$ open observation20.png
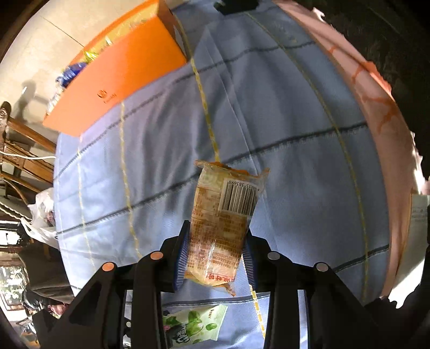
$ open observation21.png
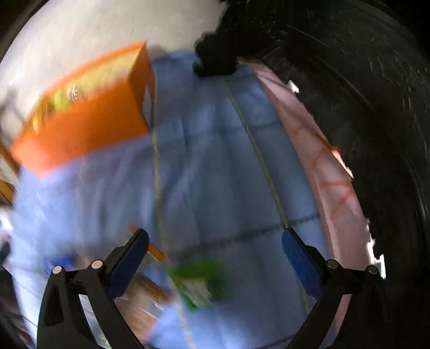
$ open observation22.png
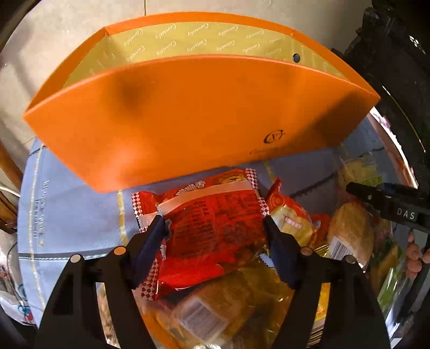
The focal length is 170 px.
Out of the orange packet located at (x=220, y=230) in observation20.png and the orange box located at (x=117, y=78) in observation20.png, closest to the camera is the orange packet.
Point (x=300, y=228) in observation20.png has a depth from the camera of 6.4 inches.
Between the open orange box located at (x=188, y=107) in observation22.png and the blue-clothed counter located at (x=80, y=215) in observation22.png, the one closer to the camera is the open orange box.
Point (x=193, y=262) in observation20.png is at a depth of 3.9 inches.
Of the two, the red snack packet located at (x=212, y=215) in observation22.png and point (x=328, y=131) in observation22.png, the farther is point (x=328, y=131) in observation22.png.
